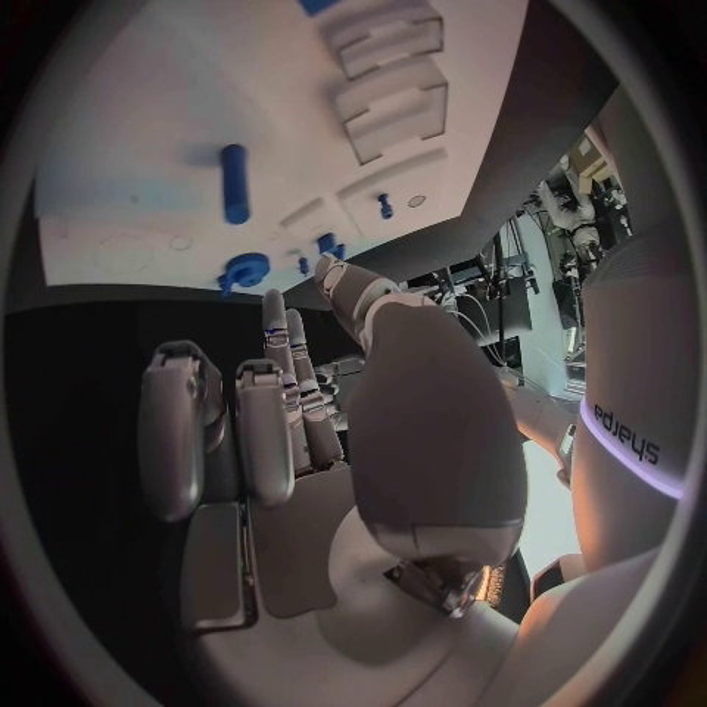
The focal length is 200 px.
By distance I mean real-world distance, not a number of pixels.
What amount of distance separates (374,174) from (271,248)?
143 millimetres

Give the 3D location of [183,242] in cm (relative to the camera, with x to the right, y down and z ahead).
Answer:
(-16.3, -8.8, 14.4)

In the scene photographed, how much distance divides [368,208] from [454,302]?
1373 mm

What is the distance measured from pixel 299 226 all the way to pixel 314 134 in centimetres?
9.7

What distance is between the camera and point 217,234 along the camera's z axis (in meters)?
0.161

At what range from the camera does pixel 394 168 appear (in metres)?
0.152

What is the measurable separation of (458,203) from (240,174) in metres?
0.285

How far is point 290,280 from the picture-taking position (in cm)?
35.2

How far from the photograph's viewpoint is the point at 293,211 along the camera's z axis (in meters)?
0.177

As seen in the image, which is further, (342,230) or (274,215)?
(342,230)

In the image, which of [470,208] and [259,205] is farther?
[470,208]

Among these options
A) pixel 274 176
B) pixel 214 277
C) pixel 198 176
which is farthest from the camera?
pixel 214 277

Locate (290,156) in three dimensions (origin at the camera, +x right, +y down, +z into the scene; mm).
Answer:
(-42, -117, 116)

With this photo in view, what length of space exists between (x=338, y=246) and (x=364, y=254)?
113mm

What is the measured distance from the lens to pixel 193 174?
0.297 ft

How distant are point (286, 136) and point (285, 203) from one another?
2.65 inches

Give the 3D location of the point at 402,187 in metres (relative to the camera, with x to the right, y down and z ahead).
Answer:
(0.057, -0.138, 0.174)

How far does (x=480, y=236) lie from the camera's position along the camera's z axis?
39.2 cm

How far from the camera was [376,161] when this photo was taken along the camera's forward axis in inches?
5.58

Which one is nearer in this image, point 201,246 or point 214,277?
point 201,246

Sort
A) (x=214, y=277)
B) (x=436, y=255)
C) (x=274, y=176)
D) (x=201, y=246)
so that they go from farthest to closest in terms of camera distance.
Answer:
(x=436, y=255) → (x=214, y=277) → (x=201, y=246) → (x=274, y=176)

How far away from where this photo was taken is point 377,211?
209mm

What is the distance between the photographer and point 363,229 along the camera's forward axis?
244mm
